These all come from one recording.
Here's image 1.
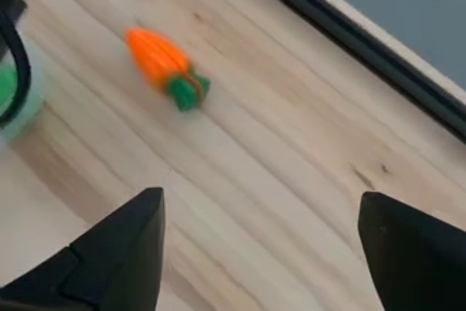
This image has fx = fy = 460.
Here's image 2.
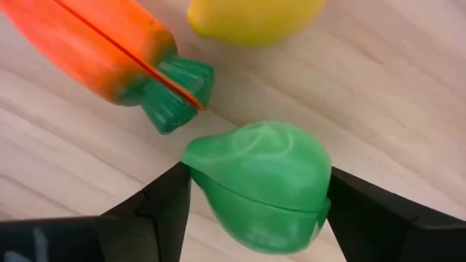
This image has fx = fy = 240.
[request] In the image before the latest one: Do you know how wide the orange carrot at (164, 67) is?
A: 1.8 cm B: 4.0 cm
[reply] B
